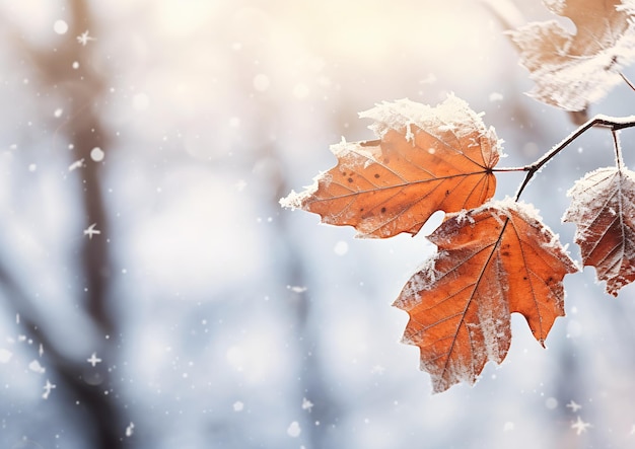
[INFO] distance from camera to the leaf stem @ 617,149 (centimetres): 27
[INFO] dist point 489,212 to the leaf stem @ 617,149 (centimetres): 5
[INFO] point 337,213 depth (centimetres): 28
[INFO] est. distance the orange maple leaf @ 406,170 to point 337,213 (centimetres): 3
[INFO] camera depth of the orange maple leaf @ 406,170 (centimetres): 29
